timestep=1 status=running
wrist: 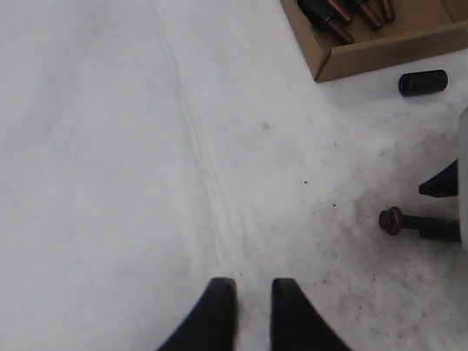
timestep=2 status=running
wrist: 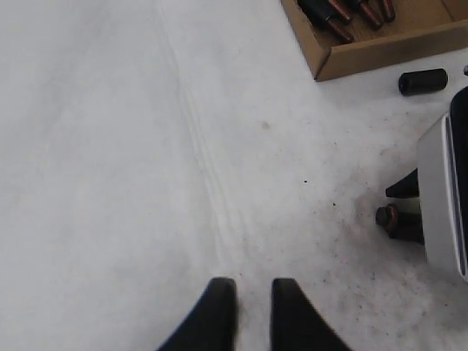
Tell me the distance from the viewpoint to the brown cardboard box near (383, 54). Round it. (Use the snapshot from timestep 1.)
About 14 inches from the camera.
